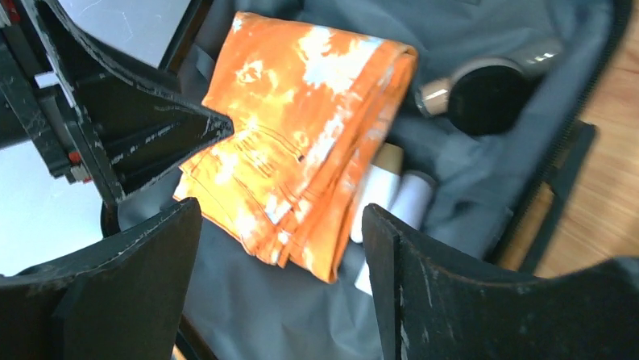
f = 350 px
What's the straight-line gap from fingertip to the orange garment seen at (310, 81) in centimetres?
Approximately 25.2 centimeters
